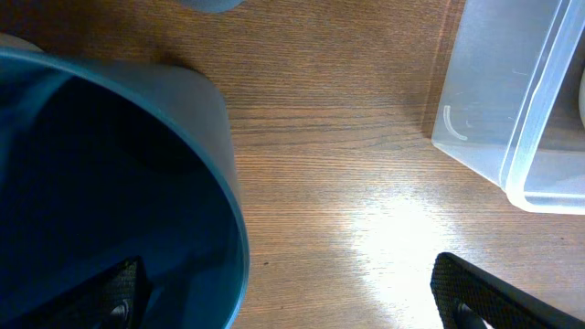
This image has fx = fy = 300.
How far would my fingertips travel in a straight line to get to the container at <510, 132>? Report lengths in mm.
146

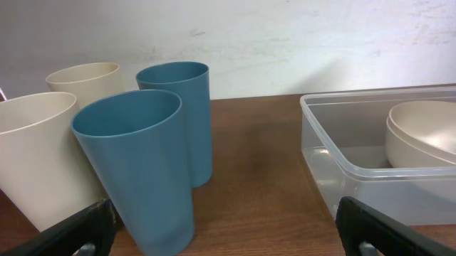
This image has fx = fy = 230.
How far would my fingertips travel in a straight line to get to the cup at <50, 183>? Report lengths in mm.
221

